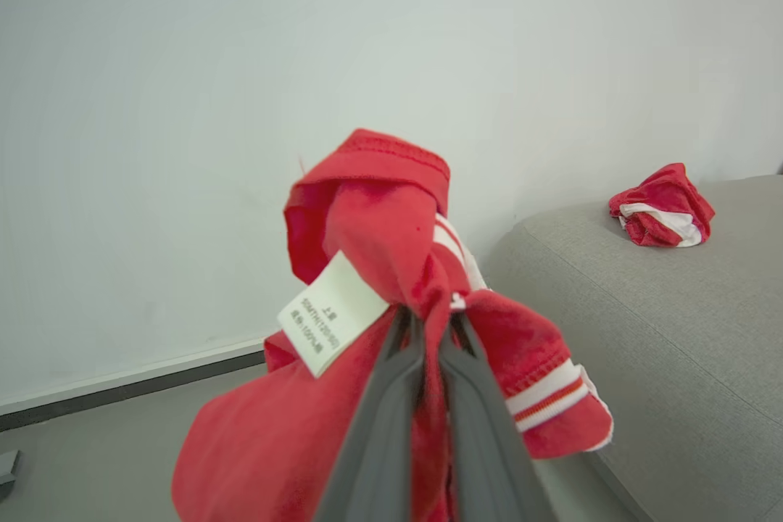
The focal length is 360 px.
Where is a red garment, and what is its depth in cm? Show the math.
Position in the image: (663, 212)
Edges: (644, 181), (682, 247)
Size in pixels = √((682 - 644)² + (247 - 181)²) = 76 px
Physical size ≈ 11.2 cm
Depth = focal length · physical size / size in pixels = 360 · 11.2 / 76 = 53.1 cm
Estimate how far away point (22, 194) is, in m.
0.42
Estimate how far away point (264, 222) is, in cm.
57.8
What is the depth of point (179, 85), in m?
0.43
